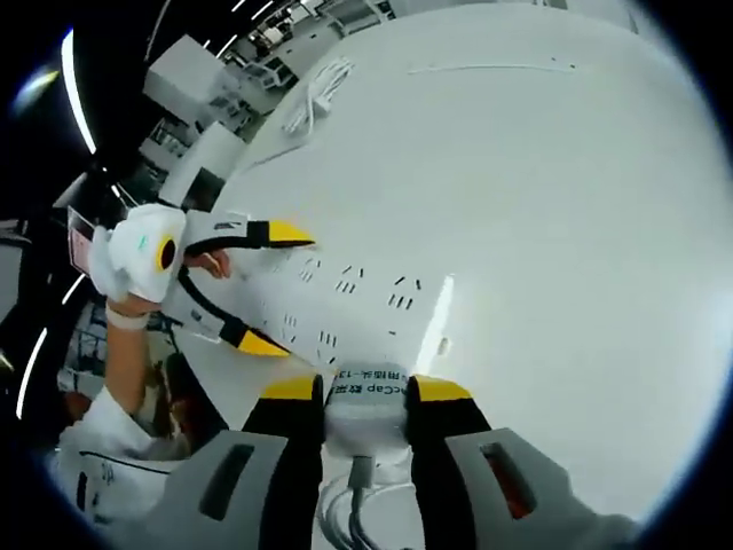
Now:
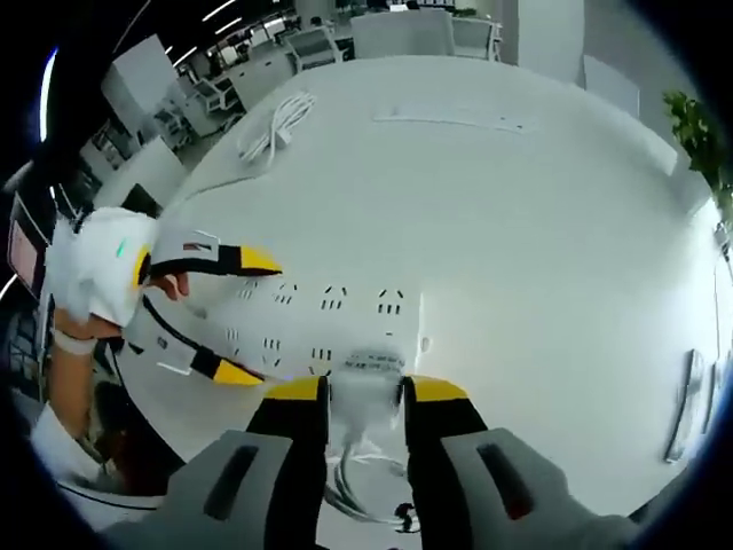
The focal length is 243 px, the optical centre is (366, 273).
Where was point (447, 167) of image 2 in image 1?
[489, 115]
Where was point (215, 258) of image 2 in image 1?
[244, 234]
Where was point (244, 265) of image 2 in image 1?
[273, 238]
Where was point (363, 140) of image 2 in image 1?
[400, 96]
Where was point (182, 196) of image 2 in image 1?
[238, 172]
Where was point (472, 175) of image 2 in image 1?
[518, 122]
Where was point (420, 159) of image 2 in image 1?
[460, 109]
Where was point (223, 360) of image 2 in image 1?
[250, 331]
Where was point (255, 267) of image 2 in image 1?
[285, 239]
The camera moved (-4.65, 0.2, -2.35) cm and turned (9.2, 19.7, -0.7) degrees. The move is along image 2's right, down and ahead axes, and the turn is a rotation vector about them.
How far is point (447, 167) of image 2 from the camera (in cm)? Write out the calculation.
In image 1: (489, 115)
Lens distortion: too large to triangulate
Depth by eye ≈ 27.6 cm
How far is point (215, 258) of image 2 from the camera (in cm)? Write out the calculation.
In image 1: (244, 234)
Lens distortion: too large to triangulate
Depth by eye ≈ 17.6 cm
